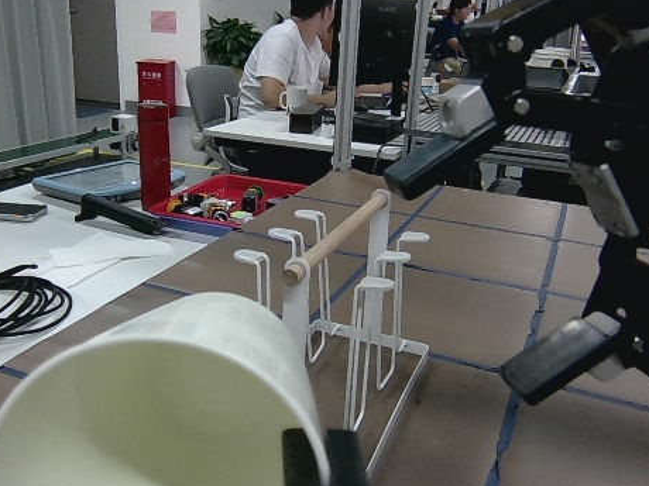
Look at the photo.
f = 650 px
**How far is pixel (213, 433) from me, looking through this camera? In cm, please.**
Somewhere near 21.2 centimetres.

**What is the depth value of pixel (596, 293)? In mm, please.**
Its depth is about 254 millimetres.

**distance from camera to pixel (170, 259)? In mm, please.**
1115 millimetres.

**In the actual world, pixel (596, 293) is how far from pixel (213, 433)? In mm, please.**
I get 151 millimetres.

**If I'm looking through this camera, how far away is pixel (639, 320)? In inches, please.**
9.5 inches, roughly.

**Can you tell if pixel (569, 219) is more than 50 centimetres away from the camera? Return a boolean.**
True

